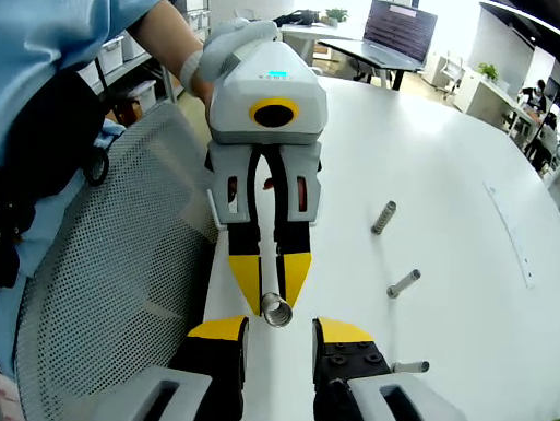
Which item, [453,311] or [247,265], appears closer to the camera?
[247,265]

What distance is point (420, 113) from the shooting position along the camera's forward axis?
23.11 inches

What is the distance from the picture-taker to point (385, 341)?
21.3cm

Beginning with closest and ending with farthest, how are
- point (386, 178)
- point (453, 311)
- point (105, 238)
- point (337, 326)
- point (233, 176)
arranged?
1. point (337, 326)
2. point (233, 176)
3. point (105, 238)
4. point (453, 311)
5. point (386, 178)

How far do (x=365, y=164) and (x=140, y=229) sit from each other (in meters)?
0.369

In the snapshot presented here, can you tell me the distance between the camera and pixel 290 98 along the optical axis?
103 mm

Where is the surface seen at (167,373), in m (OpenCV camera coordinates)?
(-0.034, 0.050, 0.052)

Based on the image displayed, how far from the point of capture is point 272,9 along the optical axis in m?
2.767

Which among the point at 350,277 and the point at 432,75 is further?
the point at 432,75

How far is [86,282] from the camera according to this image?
149 millimetres

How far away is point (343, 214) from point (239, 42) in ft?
0.852

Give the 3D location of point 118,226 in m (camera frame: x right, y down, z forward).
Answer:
(-0.164, 0.017, 0.194)

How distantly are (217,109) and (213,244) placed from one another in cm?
25.4

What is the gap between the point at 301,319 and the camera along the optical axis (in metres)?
0.231

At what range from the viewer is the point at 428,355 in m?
0.197

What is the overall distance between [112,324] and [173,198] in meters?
0.172

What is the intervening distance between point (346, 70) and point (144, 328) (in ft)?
11.370

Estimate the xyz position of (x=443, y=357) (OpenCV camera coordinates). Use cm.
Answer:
(20.7, 18.4, 19.2)

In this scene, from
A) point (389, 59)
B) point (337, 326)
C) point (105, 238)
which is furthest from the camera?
point (389, 59)

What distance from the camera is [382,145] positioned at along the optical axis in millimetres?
440

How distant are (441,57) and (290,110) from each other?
451.0cm

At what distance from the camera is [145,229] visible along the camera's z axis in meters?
0.229
